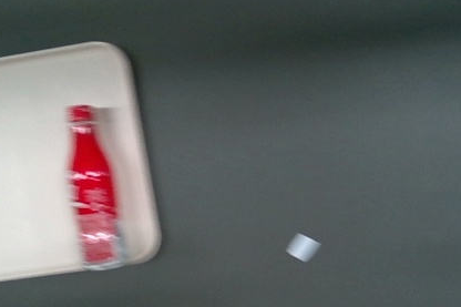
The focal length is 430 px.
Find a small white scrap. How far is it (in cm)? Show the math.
Pixel: (301, 246)
Endpoints: (290, 240), (314, 254)
Size in pixels = √((314 − 290)² + (254 − 240)²) = 28 px
True size ≈ 3.5 cm
Distance = focal length × true size ÷ size in pixels = 430 × 3.5 ÷ 28 = 53.8 cm
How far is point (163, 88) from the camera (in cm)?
51.9
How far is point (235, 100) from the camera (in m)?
0.518
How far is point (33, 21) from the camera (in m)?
0.512
